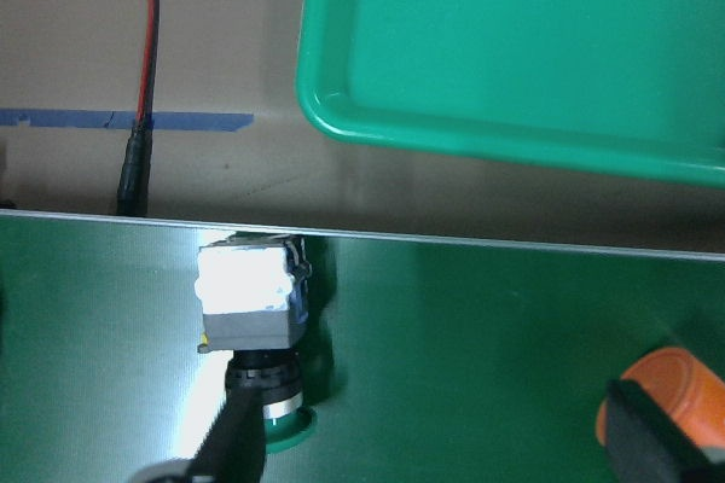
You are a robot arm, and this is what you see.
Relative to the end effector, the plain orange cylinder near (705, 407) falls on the right.
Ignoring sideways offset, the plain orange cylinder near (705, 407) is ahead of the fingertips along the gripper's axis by 0.017 metres.
